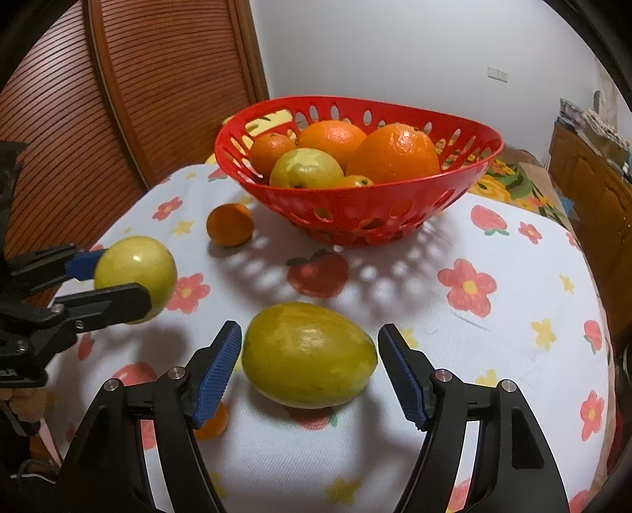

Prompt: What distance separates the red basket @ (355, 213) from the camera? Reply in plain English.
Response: I'd estimate 124 millimetres.

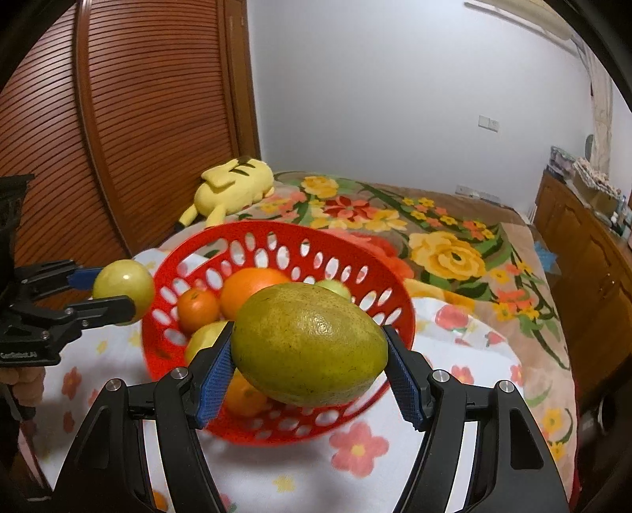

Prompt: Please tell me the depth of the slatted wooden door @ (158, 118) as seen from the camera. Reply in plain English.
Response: The camera is 653 millimetres from the slatted wooden door @ (158, 118).

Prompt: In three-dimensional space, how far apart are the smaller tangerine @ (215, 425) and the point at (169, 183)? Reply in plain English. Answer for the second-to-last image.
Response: Estimated: 402 millimetres.

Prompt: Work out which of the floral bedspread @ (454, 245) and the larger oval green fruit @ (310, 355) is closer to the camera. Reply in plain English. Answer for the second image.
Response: The larger oval green fruit, by the look of it.

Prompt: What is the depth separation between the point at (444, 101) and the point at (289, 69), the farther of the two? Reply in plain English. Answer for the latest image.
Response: I'd say 276 millimetres.

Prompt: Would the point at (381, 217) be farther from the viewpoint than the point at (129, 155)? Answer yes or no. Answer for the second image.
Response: yes

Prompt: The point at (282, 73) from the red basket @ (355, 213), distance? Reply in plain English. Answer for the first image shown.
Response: That's roughly 2256 millimetres.

